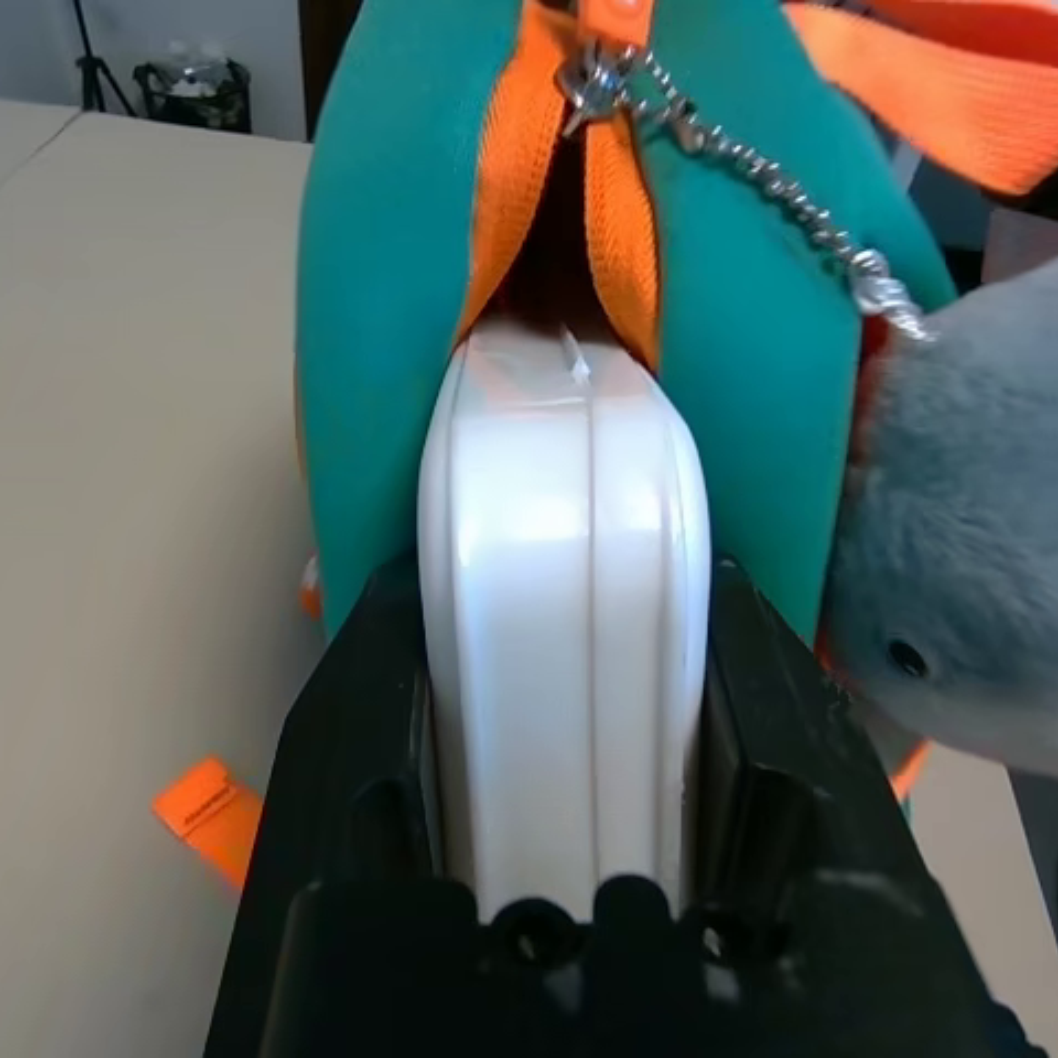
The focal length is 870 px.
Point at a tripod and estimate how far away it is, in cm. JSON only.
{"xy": [93, 67], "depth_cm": 224.4}
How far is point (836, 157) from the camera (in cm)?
11.2
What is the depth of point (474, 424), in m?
0.092
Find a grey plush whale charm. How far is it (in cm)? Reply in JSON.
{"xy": [1012, 560], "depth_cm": 10.1}
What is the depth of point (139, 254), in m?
0.519
